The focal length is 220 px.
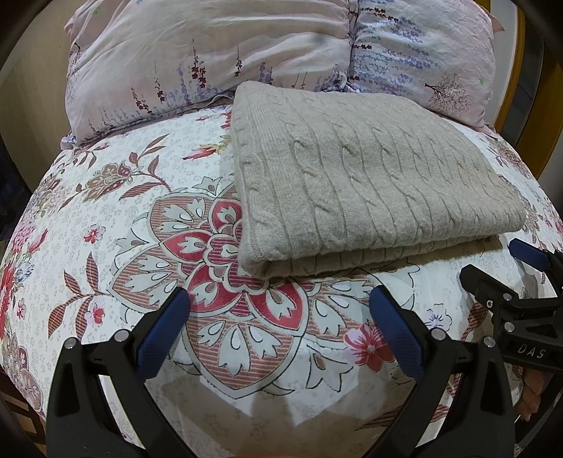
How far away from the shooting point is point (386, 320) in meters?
0.088

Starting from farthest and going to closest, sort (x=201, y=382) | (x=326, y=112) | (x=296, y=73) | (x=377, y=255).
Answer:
(x=296, y=73) → (x=326, y=112) → (x=377, y=255) → (x=201, y=382)

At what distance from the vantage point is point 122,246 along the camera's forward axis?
133 mm

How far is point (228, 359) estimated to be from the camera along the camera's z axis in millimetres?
94

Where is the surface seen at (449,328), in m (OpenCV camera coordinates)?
(0.110, 0.065, 0.097)

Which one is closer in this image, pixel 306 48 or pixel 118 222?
pixel 118 222

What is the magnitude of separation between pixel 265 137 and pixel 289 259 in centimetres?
7.1

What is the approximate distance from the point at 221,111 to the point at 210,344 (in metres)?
0.289

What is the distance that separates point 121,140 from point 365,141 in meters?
0.337

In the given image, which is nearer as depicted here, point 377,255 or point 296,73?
point 377,255

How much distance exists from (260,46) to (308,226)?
11.02 inches

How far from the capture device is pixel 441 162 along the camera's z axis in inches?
4.87

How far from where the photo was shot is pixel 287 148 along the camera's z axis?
0.113 m

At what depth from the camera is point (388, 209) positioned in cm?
10.3

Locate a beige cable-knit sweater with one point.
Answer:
(359, 190)

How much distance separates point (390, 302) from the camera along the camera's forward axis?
0.289 ft

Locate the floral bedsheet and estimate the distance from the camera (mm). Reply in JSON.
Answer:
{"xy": [140, 225], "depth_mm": 145}

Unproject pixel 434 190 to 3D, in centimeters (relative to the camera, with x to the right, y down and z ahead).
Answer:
(10.0, -2.5, 11.2)

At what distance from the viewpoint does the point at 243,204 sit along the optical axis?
0.108m
